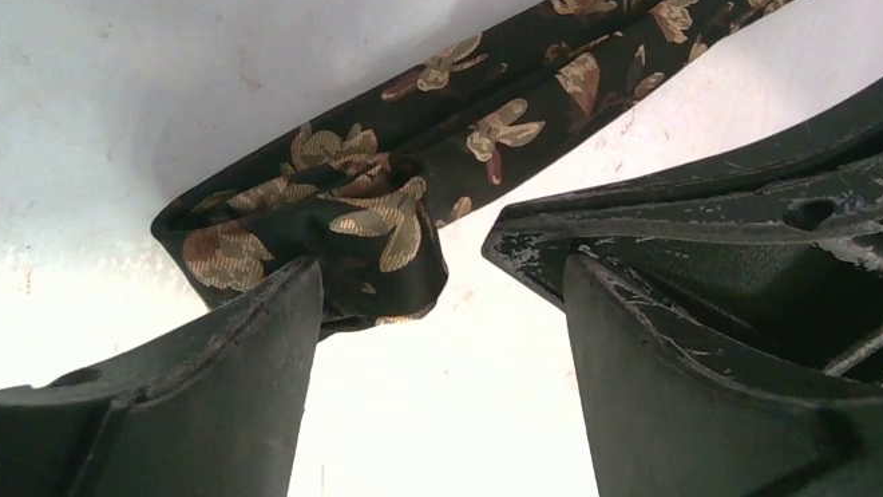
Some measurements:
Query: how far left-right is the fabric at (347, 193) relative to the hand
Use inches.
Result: It's 1 inch left.
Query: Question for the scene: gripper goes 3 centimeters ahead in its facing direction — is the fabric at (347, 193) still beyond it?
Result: No
